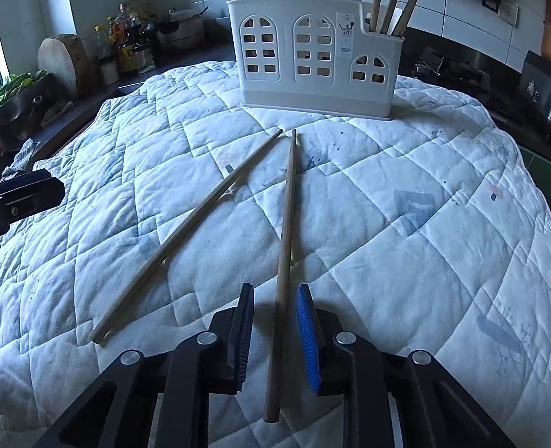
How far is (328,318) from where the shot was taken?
0.303 feet

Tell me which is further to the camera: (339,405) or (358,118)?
(358,118)

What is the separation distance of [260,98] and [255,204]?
177mm

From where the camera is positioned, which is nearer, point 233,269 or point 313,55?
point 233,269

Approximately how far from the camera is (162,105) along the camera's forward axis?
0.340 metres

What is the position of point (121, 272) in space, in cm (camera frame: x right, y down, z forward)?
(-10.5, 3.3, 14.7)

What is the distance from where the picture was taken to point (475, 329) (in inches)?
4.27

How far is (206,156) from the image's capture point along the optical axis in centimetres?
22.7

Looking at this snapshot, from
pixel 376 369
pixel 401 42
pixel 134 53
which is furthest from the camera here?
pixel 134 53

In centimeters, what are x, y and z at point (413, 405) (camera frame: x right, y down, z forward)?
(3.9, 5.0, 4.9)

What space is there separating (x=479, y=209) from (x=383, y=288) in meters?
0.134

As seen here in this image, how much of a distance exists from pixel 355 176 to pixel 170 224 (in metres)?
0.151

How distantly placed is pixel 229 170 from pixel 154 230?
3.18 inches

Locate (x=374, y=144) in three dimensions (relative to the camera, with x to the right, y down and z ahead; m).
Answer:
(0.100, -0.080, 0.231)

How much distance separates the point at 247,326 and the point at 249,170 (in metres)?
0.144

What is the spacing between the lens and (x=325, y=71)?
0.239 metres

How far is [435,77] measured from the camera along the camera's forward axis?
516mm

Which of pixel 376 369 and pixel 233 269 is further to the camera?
pixel 233 269

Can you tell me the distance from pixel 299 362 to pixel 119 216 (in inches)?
6.92

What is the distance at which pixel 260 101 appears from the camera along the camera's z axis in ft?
0.951

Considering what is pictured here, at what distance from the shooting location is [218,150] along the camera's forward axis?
233mm

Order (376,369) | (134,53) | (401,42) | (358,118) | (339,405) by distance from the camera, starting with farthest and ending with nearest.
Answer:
(134,53), (358,118), (401,42), (339,405), (376,369)

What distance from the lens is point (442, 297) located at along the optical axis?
0.127 metres
